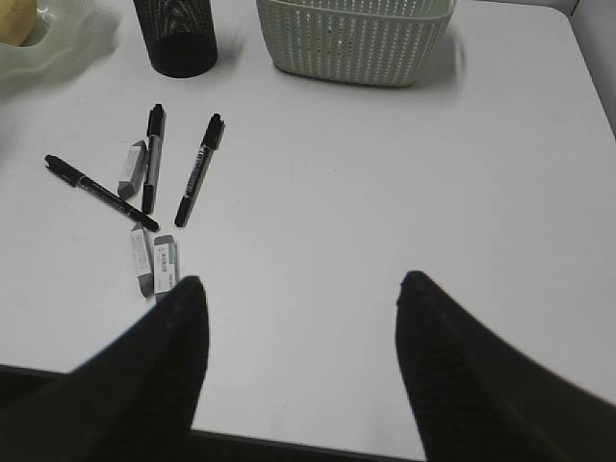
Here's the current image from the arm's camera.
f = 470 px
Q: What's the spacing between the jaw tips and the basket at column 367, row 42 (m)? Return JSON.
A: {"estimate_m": 0.386}
